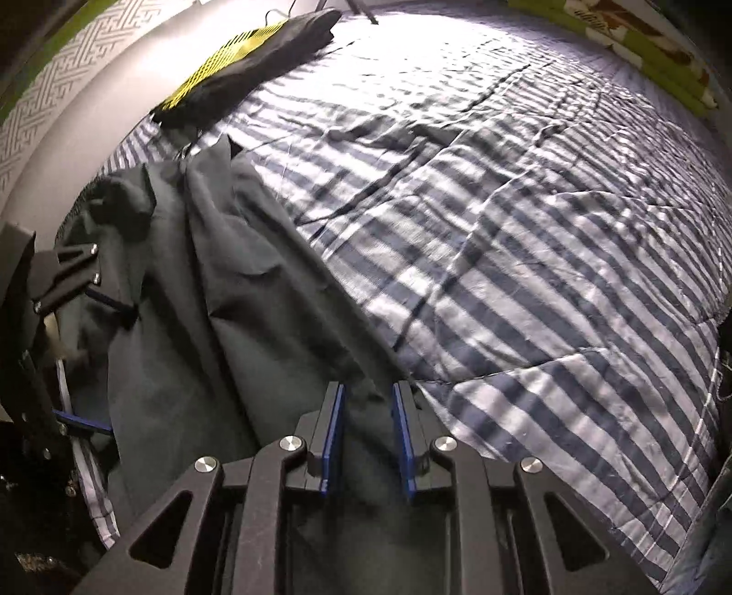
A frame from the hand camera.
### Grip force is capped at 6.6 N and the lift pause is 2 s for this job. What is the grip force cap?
The grip force is capped at 6.6 N.

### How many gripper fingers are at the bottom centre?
There are two gripper fingers at the bottom centre.

### Which of these two is further from the camera: point 490,131, point 202,325?
point 490,131

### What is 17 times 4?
17 times 4 is 68.

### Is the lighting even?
No, the top is brightly lit and washed out while the edges are darker.

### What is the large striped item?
A quilt or bedcover

### Estimate how far the blue-and-white striped quilt near 525,256 lies from the spot near 192,330 in the physical scene. A rough figure will do. Don't use digits.
eight inches

